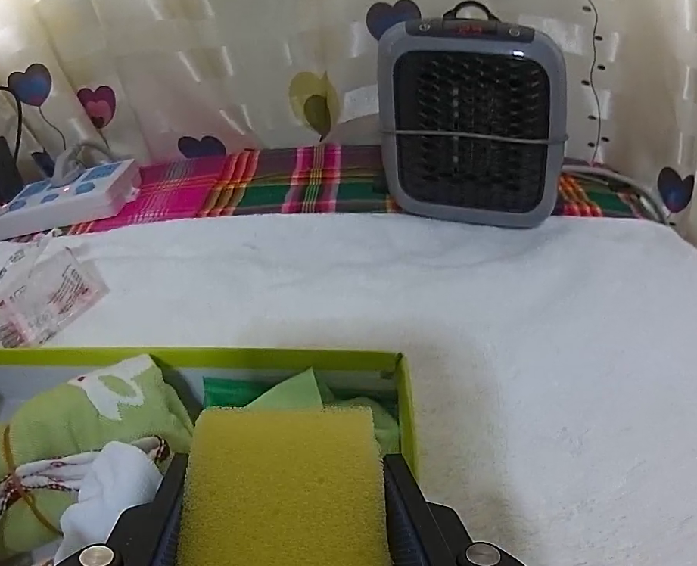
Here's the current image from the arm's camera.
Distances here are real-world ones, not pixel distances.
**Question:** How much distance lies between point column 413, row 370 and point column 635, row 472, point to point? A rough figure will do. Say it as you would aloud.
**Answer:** ten centimetres

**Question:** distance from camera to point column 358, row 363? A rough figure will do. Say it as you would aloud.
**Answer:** fifteen centimetres

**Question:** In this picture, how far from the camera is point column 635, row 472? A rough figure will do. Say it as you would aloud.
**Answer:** fifteen centimetres

